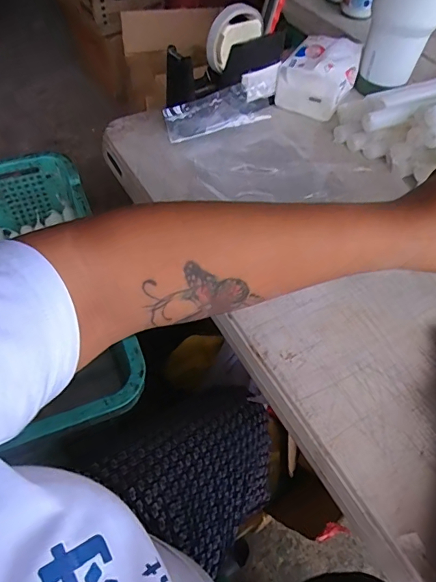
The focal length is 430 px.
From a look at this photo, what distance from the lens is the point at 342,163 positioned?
0.579 m

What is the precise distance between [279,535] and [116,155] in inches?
34.19

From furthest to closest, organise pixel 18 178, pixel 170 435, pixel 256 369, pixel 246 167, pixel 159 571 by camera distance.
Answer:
pixel 18 178, pixel 246 167, pixel 170 435, pixel 256 369, pixel 159 571

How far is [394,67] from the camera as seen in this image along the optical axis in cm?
65.7

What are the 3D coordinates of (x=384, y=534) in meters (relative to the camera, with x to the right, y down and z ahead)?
(0.126, 0.184, 0.328)

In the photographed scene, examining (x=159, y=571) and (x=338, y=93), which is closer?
(x=159, y=571)

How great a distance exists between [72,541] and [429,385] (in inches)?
12.73

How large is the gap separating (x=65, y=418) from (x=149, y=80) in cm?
109.5

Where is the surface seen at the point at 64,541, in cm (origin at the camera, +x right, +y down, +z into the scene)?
(-7.2, 11.7, 20.3)

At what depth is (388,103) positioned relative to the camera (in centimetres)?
54.6

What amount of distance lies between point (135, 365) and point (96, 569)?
0.345m

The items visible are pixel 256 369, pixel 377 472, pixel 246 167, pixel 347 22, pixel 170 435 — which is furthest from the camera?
pixel 347 22

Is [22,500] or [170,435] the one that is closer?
[22,500]

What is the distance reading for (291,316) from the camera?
0.437 m

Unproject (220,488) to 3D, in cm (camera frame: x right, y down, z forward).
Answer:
(0.3, 22.7, 50.0)

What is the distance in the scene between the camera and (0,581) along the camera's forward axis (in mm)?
182

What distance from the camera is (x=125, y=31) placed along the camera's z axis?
1358 mm

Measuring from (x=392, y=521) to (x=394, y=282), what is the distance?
23.4 centimetres

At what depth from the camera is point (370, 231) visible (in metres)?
0.281

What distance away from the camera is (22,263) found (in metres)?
0.234

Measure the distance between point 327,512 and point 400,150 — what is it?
0.581 m

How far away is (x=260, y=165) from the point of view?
575 mm
